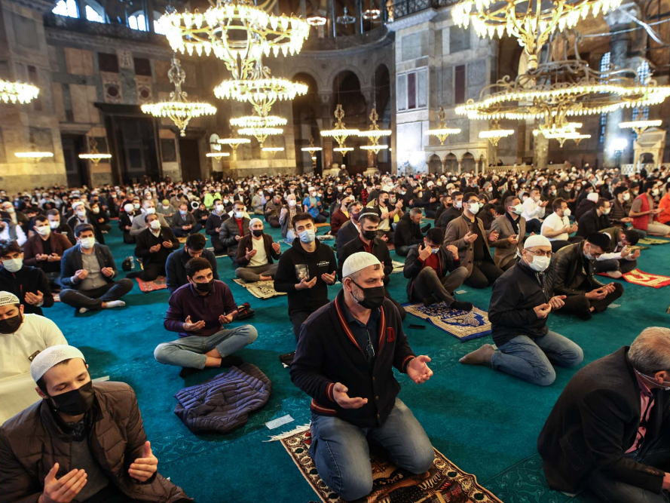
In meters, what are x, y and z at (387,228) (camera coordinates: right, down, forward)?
(1.12, -0.50, 9.54)

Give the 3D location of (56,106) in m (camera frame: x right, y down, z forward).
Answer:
(-13.03, -6.77, 21.25)

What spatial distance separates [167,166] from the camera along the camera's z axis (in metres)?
25.3

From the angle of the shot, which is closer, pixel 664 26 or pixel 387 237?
pixel 387 237

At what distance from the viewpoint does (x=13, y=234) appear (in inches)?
303

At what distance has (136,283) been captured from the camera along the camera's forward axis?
7.31 m

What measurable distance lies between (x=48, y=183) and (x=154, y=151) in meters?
6.67

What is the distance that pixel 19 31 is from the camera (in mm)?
18457

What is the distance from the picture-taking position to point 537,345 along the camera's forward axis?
3.75m

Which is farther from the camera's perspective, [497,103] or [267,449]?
[497,103]

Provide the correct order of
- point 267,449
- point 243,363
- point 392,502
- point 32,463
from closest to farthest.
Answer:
point 32,463
point 392,502
point 267,449
point 243,363

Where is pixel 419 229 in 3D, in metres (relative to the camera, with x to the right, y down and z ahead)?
(1.47, -0.38, 7.74)

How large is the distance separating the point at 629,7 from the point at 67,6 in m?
26.6

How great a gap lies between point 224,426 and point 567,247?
12.3ft

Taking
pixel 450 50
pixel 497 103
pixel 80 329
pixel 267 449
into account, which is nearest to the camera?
pixel 267 449

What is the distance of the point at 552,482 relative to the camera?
7.91ft

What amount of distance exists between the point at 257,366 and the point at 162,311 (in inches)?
93.1

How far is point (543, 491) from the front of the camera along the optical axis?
2.46 meters

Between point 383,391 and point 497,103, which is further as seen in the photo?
point 497,103

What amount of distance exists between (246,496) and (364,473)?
0.73 meters

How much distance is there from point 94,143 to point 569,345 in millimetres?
23562

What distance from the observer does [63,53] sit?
70.9 feet

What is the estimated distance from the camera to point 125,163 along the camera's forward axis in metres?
24.7
